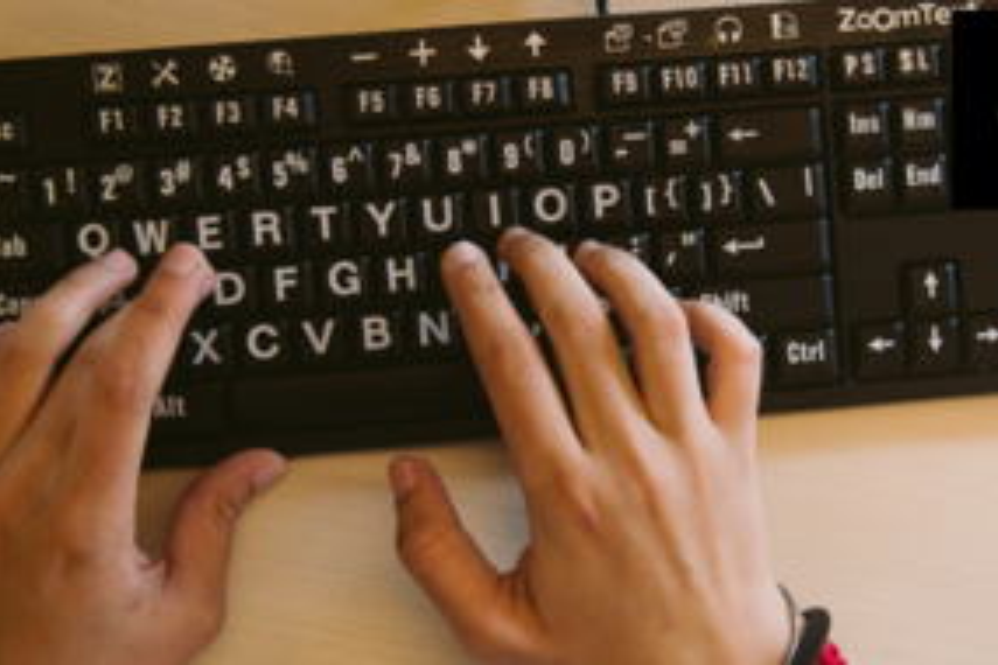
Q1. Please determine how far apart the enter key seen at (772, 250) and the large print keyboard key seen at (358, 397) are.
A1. 0.150 meters

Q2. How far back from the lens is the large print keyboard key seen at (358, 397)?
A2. 0.375 meters

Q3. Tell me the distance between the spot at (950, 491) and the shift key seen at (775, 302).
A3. 0.097 meters

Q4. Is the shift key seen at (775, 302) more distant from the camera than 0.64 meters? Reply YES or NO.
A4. NO

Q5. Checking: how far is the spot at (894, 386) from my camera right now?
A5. 0.382 meters

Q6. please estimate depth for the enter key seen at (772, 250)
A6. 0.378 meters

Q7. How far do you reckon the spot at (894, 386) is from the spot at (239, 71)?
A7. 0.249 meters

